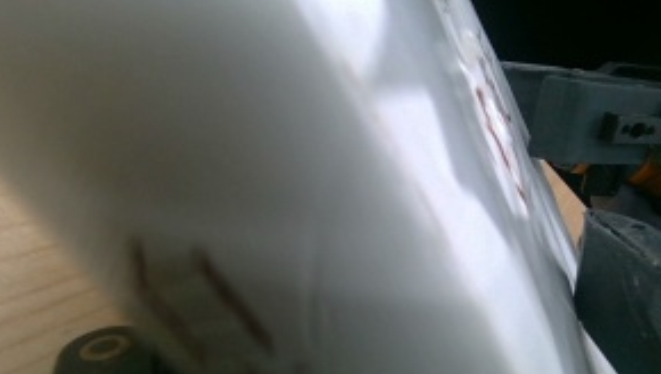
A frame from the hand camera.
- I'd like the distance from the camera to pixel (30, 340).
- 119 mm
- I'd like the distance from the camera to pixel (577, 144).
- 135 mm
- I'd like the distance from the camera to pixel (634, 85).
- 136 mm
- I'd like the distance from the camera to pixel (618, 158).
- 142 mm
- I'd like the distance from the camera to pixel (646, 190).
- 179 mm
- I'd like the distance from the camera to pixel (347, 336).
- 63 mm
- Give me the direct distance from pixel (103, 359) to pixel (347, 336).
- 33 mm
